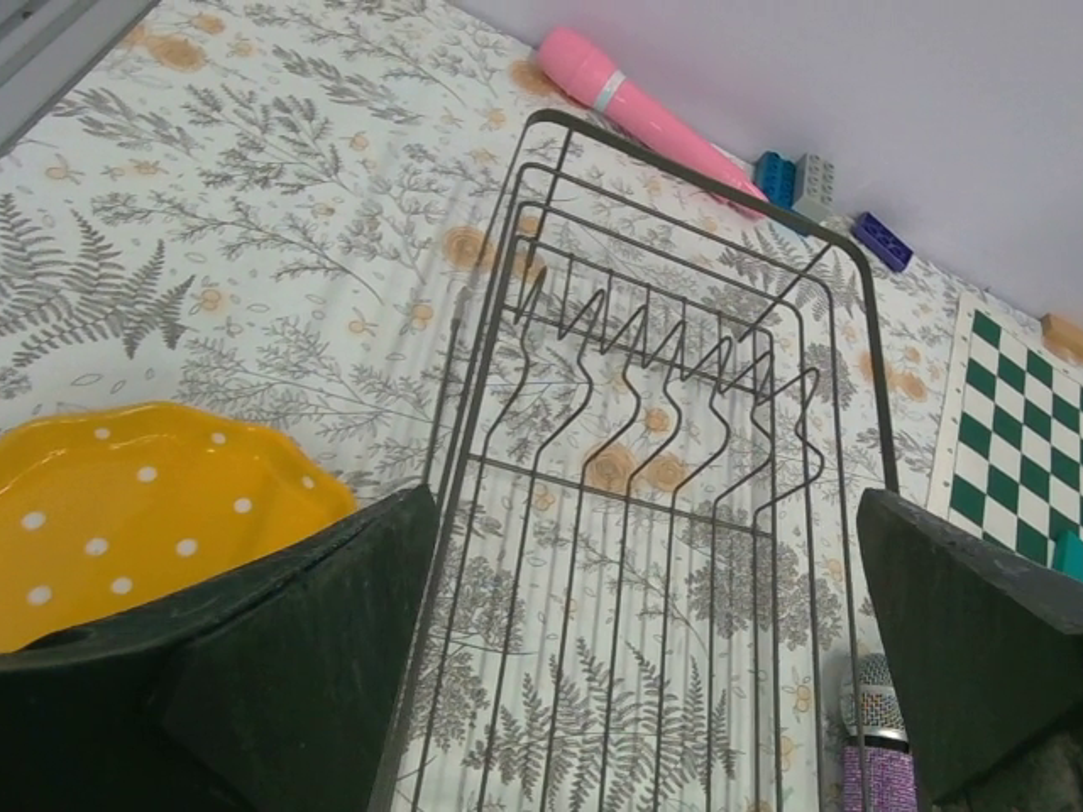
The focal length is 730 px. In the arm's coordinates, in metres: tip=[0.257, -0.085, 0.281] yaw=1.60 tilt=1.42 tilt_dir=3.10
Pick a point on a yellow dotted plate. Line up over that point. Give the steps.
Yellow dotted plate: pixel (85, 526)
Going straight down, the gripper lands at: (403, 700)
Offset right in the picture ≈ -0.153 m
Offset up in the picture ≈ 0.060 m
Picture right, in the arm's axes = (cos(yaw), sin(yaw)) = (cos(1.60), sin(1.60)) = (-0.029, 1.000)
Picture up, in the arm's axes = (-sin(yaw), cos(yaw)) = (-1.000, -0.029)
Move = offset right × picture right + offset up × picture up = -0.153 × (-0.029, 1.000) + 0.060 × (-1.000, -0.029) = (-0.056, -0.155) m
Target = tip + move = (0.257, -0.085) + (-0.056, -0.155) = (0.201, -0.240) m
Distance to move = √((-0.056)² + (-0.155)²) = 0.165 m
Lined up already (within 0.02 m)? 0.165 ≥ 0.02, so no
